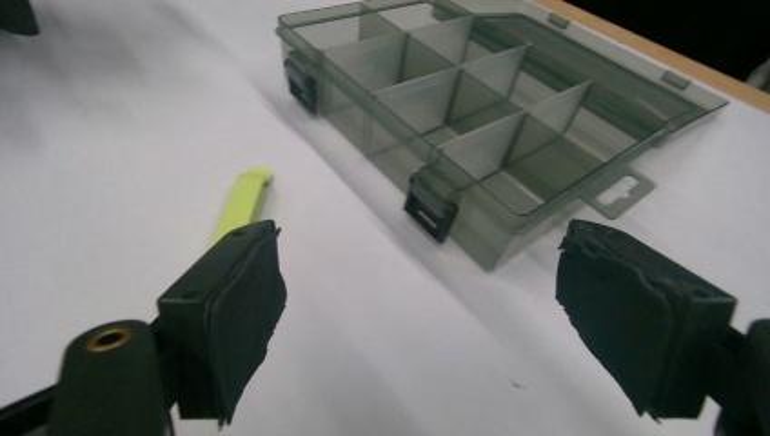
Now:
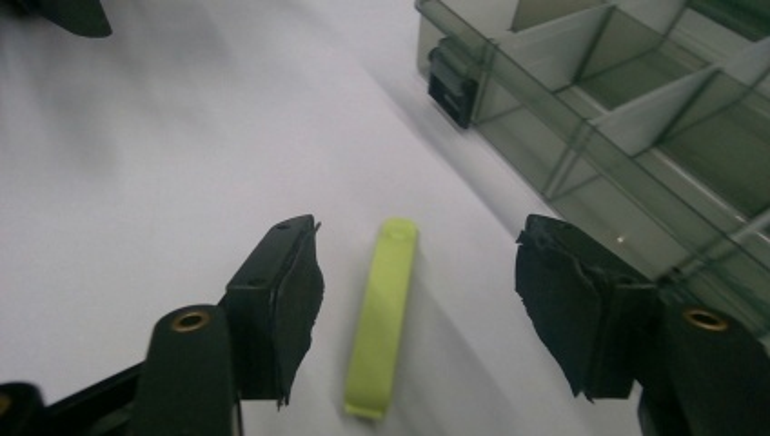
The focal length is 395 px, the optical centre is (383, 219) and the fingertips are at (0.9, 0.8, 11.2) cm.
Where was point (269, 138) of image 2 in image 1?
[169, 124]
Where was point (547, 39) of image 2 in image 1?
[364, 53]
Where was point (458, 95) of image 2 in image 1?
[304, 88]
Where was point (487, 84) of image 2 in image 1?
[323, 82]
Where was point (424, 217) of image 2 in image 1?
[279, 167]
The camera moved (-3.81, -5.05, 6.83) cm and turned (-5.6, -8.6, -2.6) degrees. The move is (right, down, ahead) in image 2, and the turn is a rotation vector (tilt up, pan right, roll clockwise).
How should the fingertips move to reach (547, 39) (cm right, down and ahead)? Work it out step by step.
In image 1: (364, 53)
Lens distortion: small
Without the rotation = (364, 53) rotated by (5.6, 8.6, 2.6) degrees = (433, 5)
Shift in x = 433 - 547 = -114 px
Pixels from centre = 433 - 383 = 50 px
Depth = (focal length * move right - pixels from centre * move ahead) / shift = (395 * (-3.81) - 50 * 6.83) / (-114) = (-1504.95 - 341.5) / (-114) = -1846.45 / (-114) = 16.2 cm
Right of the camera = (x - centre x) * depth / focal length = (547 - 383) * 16.2 / 395 = 6.7 cm
Down from the camera = (y - centre y) * depth / focal length = (39 - 219) * 16.2 / 395 = -7.4 cm
Offset = (right, down, depth) - fingertips = (6.7, -7.4, 16.2) - (0.9, 0.8, 11.2) = (5.8, -8.2, 5.0) cm
Would the fingertips close on that exact spot? no
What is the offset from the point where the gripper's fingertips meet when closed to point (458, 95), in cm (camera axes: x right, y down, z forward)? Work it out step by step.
In image 1: (304, 88)
Lens distortion: small
Without the rotation = (304, 88) rotated by (5.6, 8.6, 2.6) degrees = (369, 44)
Shift in x = 369 - 458 = -89 px
Pixels from centre = 369 - 383 = -14 px
Depth = (focal length * move right - pixels from centre * move ahead) / shift = (395 * (-3.81) - (-14) * 6.83) / (-89) = (-1504.95 - (-95.62)) / (-89) = -1409.33 / (-89) = 15.8 cm
Right of the camera = (x - centre x) * depth / focal length = (458 - 383) * 15.8 / 395 = 3.0 cm
Down from the camera = (y - centre y) * depth / focal length = (95 - 219) * 15.8 / 395 = -5.0 cm
Offset = (right, down, depth) - fingertips = (3.0, -5.0, 15.8) - (0.9, 0.8, 11.2) = (2.1, -5.8, 4.6) cm
Would the fingertips close on that exact spot? no
